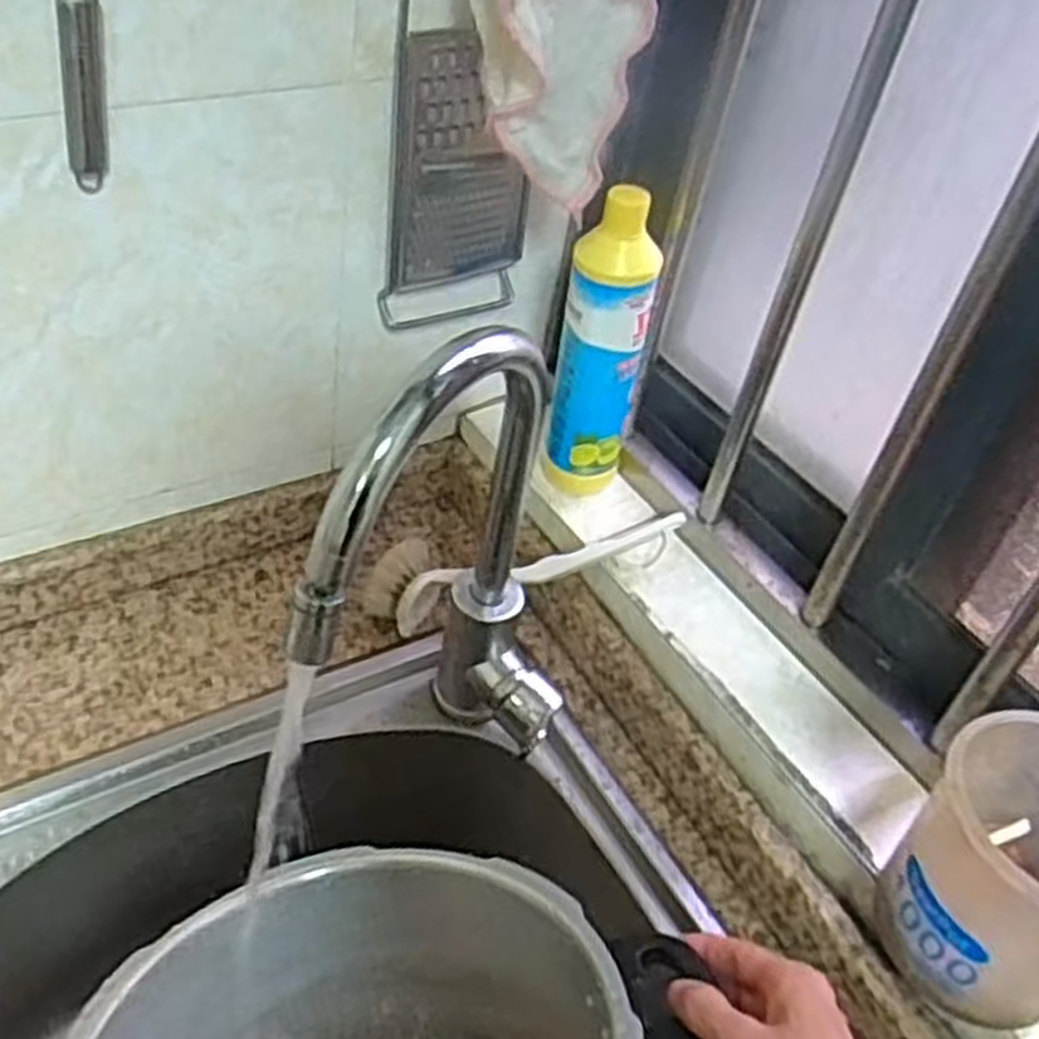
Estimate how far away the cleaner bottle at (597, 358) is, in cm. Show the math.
Edge pixels: (632, 183), (571, 493)
Actual size parallel to the image plane ≈ 22.2 cm
Apparent size = √((632 - 571)² + (493 - 183)²) = 316 px
Focal length ≈ 1010 px
Depth = focal length × actual size / apparent size = 1010 × 22.2 / 316 = 71.0 cm
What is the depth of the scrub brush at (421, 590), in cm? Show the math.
Edge pixels: (393, 625), (683, 512)
Actual size parallel to the image plane ≈ 22.6 cm
Apparent size = √((683 - 393)² + (625 - 512)²) = 311 px
Depth = focal length × actual size / apparent size = 1010 × 22.6 / 311 = 73.4 cm
